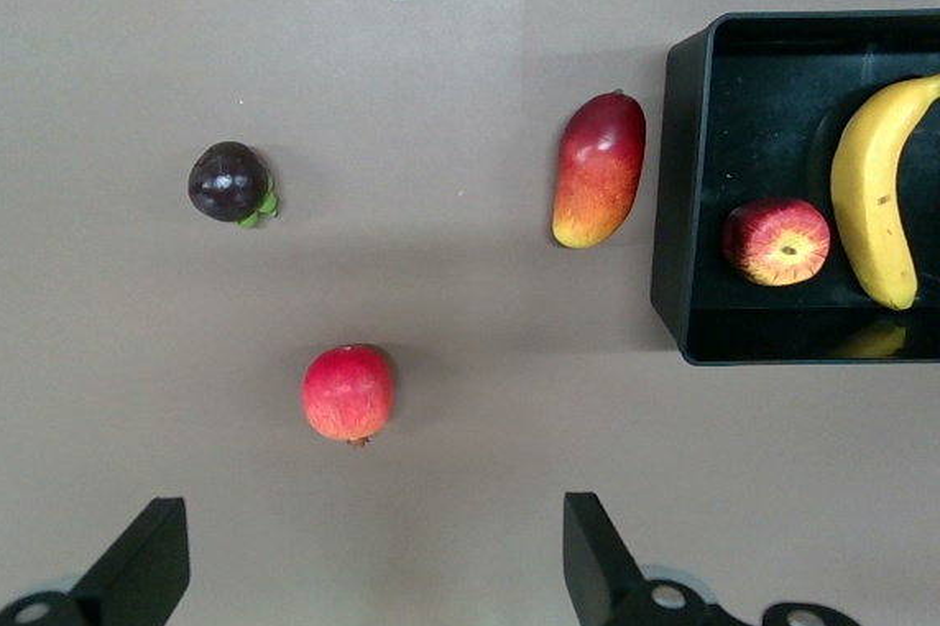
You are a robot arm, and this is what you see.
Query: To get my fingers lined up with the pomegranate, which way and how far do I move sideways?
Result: left: 4.5 cm
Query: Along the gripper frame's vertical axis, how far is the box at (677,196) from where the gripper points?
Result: up: 8.8 cm
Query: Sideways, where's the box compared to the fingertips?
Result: right: 20.0 cm
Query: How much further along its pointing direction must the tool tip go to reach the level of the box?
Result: 31.2 cm
